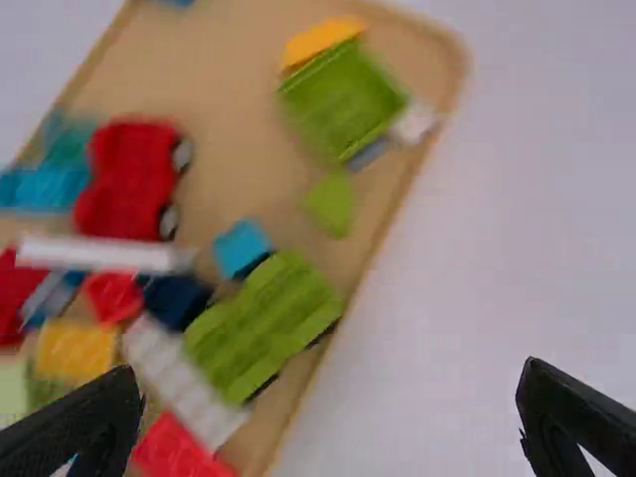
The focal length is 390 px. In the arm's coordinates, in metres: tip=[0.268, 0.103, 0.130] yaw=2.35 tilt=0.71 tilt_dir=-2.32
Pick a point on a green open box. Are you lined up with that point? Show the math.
Green open box: pixel (343, 99)
Going straight down, the gripper lands at: (338, 356)
Gap right in the image ≈ 0.006 m
Gap up in the image ≈ 0.168 m
Image right, in the arm's axes = (cos(yaw), sin(yaw)) = (cos(2.35), sin(2.35)) = (-0.703, 0.711)
Image up, in the arm's axes = (-sin(yaw), cos(yaw)) = (-0.711, -0.703)
Move = gap right × image right + gap up × image up = 0.006 × (-0.703, 0.711) + 0.168 × (-0.711, -0.703) = (-0.124, -0.114) m
Goal = tip + move = (0.268, 0.103) + (-0.124, -0.114) = (0.144, -0.011) m
Length of the move = √((-0.124)² + (-0.114)²) = 0.168 m
Lined up (within 0.02 m)? 0.168 ≥ 0.02, so no
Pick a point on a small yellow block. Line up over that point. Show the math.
Small yellow block: pixel (323, 41)
Going straight down, the gripper lands at: (338, 356)
Gap right in the image ≈ -0.007 m
Gap up in the image ≈ 0.211 m
Image right, in the arm's axes = (cos(yaw), sin(yaw)) = (cos(2.35), sin(2.35)) = (-0.703, 0.711)
Image up, in the arm's axes = (-sin(yaw), cos(yaw)) = (-0.711, -0.703)
Move = gap right × image right + gap up × image up = -0.007 × (-0.703, 0.711) + 0.211 × (-0.711, -0.703) = (-0.145, -0.153) m
Goal = tip + move = (0.268, 0.103) + (-0.145, -0.153) = (0.123, -0.050) m
Length of the move = √((-0.145)² + (-0.153)²) = 0.211 m
Lined up before the move (within 0.02 m)? 0.211 ≥ 0.02, so no
